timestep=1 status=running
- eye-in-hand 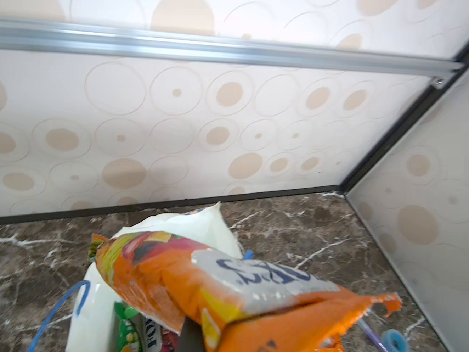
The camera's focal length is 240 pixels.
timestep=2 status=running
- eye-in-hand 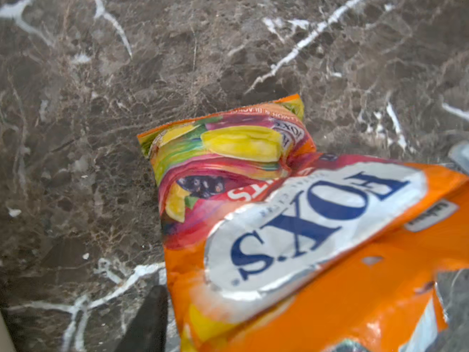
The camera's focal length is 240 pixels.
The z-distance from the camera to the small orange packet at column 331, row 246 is 0.077 m.
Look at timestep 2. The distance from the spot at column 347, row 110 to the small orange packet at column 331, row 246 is 0.172 m.
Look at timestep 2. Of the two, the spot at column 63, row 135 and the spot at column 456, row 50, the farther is the spot at column 456, row 50.
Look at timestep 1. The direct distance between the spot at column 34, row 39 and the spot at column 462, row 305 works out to 1.029 m.
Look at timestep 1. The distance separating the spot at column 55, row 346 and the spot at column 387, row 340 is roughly 0.699 m.
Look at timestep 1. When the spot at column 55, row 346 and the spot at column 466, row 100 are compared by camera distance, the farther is the spot at column 466, row 100.
